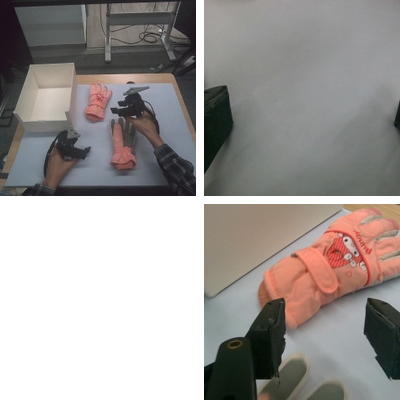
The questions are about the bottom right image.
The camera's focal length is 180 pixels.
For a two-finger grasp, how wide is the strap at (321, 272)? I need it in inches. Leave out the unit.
0.9
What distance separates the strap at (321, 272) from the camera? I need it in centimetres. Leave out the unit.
19.1
